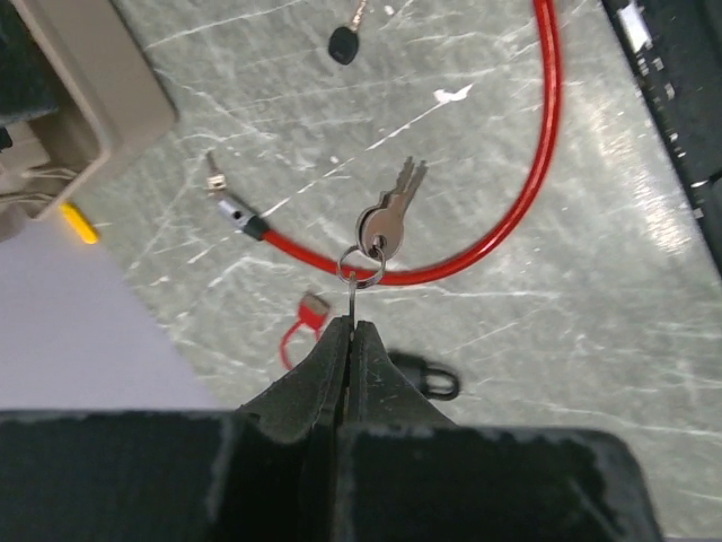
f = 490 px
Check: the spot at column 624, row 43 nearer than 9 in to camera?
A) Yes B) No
B
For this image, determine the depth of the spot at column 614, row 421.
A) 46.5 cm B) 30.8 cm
A
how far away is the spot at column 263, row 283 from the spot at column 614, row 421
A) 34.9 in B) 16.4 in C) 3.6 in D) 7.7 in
B
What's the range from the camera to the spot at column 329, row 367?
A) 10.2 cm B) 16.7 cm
A
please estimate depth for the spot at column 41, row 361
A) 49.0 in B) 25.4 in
B
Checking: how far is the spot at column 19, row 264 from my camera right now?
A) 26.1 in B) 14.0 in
A
